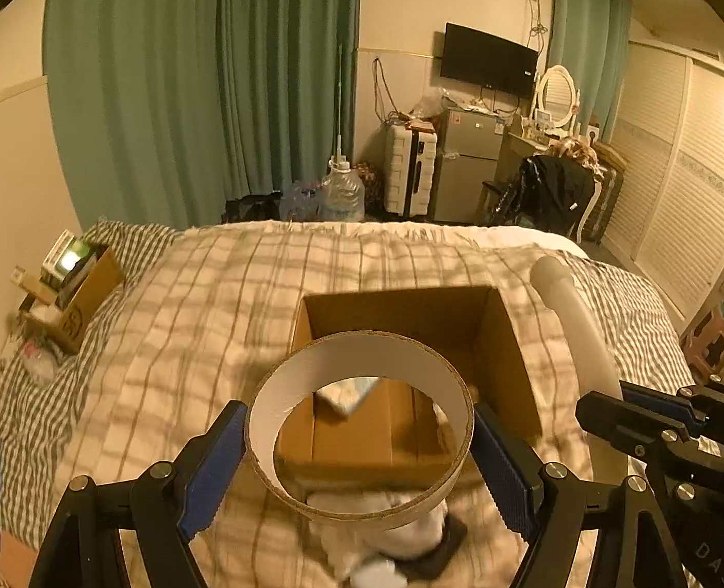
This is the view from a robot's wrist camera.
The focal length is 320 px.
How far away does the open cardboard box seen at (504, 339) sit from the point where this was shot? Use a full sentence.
The open cardboard box seen at (504, 339) has a depth from the camera of 301 millimetres.
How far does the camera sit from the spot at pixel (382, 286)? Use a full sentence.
Seen from the camera, the spot at pixel (382, 286) lies at a depth of 487 millimetres.
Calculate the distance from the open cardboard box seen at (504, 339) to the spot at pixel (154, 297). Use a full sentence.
The distance separating the open cardboard box seen at (504, 339) and the spot at pixel (154, 297) is roughly 500 millimetres.
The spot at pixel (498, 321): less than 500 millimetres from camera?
Yep.
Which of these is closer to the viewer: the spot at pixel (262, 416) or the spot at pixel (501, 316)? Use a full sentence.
Of the spot at pixel (262, 416) and the spot at pixel (501, 316), the shallower in depth is the spot at pixel (262, 416).
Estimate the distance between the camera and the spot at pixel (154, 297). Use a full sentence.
Seen from the camera, the spot at pixel (154, 297) lies at a depth of 433 millimetres.
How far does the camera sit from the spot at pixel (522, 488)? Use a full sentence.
The camera depth at the spot at pixel (522, 488) is 61 millimetres.
